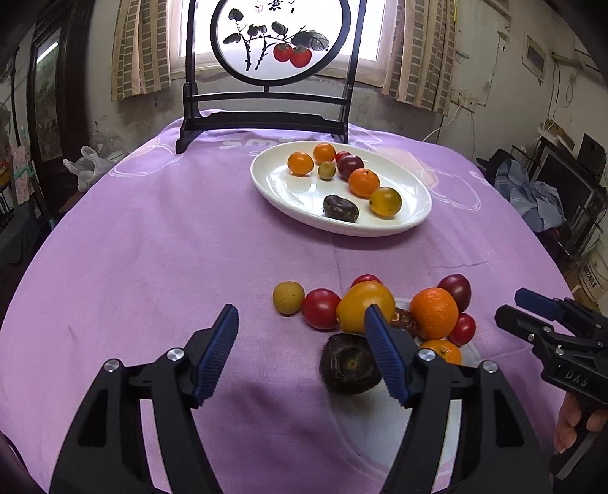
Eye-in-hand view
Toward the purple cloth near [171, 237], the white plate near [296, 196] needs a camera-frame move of 136 mm to the left, 57 mm down and 71 mm back.
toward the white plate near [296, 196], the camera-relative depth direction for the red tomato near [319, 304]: farther
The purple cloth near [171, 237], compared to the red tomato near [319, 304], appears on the left side in the image.
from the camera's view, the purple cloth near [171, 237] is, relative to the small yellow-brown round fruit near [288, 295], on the left.
